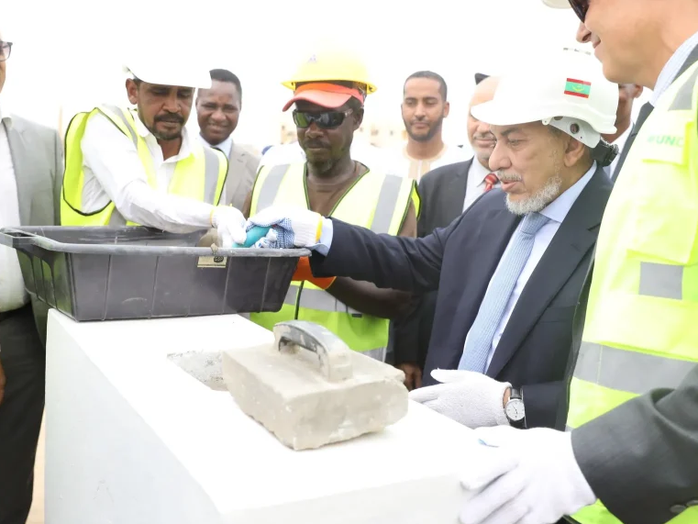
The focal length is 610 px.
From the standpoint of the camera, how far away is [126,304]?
1374 millimetres

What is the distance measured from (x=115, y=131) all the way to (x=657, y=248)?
1.70 meters

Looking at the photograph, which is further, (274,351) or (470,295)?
(470,295)

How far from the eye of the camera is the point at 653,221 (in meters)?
0.95

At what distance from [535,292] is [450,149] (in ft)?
8.43

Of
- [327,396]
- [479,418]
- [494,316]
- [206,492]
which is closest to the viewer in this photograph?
[206,492]

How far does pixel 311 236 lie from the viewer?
1.75 meters

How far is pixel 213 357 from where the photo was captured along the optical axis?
118 centimetres

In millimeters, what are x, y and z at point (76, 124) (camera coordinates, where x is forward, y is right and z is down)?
(2032, -918, -464)

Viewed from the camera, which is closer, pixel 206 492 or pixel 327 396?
pixel 206 492

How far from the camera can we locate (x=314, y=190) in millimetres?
2232

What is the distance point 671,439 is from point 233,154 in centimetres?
306

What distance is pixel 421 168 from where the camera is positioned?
3823mm

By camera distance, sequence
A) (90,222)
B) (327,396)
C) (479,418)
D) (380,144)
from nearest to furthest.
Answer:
(327,396) < (479,418) < (90,222) < (380,144)

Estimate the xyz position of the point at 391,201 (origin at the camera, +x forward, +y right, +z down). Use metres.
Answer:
(2.17, 0.15, -0.21)

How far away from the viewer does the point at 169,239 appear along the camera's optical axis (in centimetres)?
193

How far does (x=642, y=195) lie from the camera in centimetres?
98

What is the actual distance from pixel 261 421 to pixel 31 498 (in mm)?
1872

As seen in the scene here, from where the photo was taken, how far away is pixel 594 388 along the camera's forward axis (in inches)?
39.6

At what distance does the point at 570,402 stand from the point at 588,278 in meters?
0.23

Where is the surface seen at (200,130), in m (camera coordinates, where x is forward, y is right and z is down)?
(3.92, -0.96, -0.84)

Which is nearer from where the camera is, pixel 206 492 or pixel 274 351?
pixel 206 492

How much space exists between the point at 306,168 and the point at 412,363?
2.76 feet
